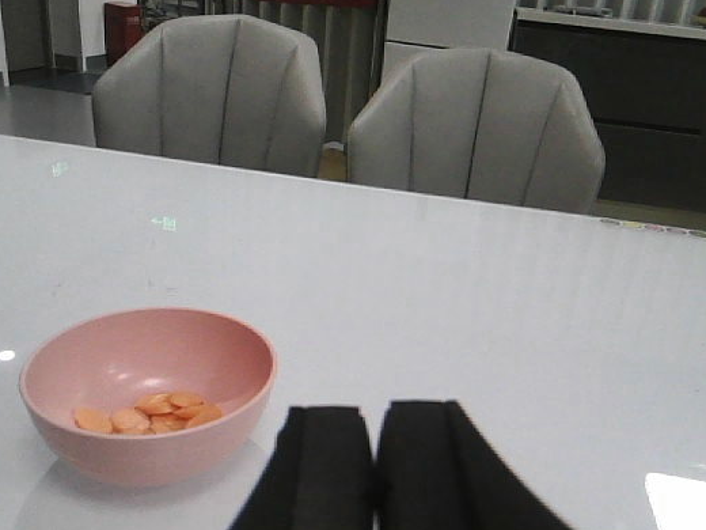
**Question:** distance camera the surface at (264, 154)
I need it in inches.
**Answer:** roughly 55.0 in

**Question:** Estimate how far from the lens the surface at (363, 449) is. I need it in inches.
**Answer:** roughly 4.0 in

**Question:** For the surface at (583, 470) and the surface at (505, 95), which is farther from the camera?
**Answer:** the surface at (505, 95)

